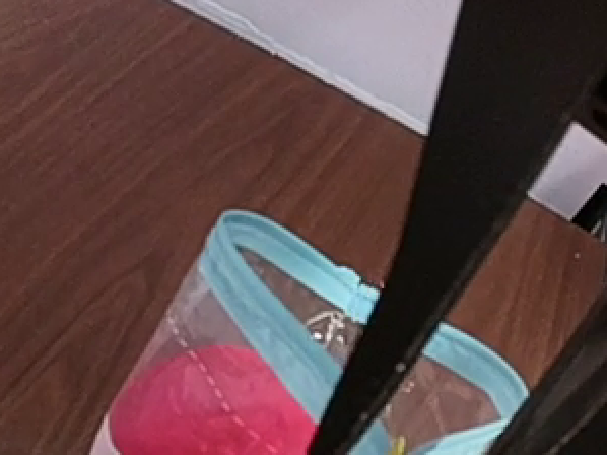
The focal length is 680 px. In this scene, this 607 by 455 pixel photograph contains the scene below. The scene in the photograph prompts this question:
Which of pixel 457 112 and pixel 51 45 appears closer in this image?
pixel 457 112

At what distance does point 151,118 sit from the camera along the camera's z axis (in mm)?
466

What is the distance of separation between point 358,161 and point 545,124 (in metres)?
0.431

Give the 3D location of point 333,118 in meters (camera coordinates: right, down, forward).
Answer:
(0.023, -0.084, 0.527)

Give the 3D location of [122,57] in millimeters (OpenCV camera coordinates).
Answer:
(-140, -129, 503)

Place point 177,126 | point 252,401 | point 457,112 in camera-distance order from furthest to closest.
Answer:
point 177,126
point 252,401
point 457,112

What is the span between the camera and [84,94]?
464mm

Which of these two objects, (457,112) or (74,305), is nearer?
(457,112)

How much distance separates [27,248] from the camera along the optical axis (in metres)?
0.366

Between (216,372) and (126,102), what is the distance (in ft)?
1.152

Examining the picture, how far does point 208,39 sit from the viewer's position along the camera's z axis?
551mm

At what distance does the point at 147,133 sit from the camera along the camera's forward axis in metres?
0.456

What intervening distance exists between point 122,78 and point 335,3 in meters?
0.204

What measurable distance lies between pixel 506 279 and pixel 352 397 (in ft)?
1.320

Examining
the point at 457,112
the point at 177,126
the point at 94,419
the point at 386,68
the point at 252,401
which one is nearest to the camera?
the point at 457,112

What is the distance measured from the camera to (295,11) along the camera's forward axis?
1.969ft

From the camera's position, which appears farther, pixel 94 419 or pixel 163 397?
pixel 94 419

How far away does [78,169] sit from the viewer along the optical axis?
16.38 inches

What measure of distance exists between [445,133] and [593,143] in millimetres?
539

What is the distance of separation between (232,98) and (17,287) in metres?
0.226

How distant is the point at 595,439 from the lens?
76 mm

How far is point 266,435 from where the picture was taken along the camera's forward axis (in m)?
0.147

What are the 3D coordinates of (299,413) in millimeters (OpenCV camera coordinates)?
(-1, 40, 145)
